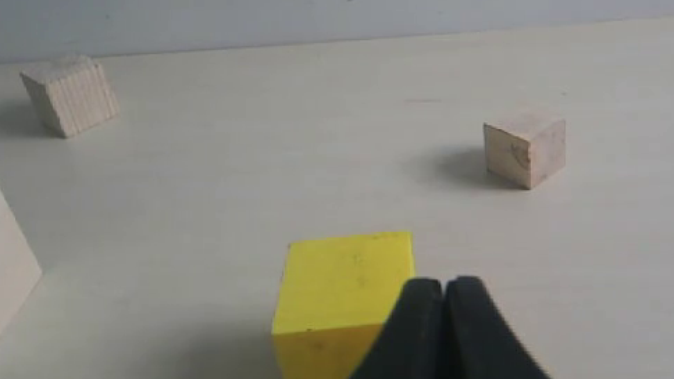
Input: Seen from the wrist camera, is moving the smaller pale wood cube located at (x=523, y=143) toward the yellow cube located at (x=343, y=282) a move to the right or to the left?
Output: Left.
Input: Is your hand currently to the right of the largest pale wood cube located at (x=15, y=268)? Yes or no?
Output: Yes.
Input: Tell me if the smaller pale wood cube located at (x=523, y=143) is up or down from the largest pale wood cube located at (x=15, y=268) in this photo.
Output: Up.
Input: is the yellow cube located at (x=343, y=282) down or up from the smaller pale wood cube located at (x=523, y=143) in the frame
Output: Down.
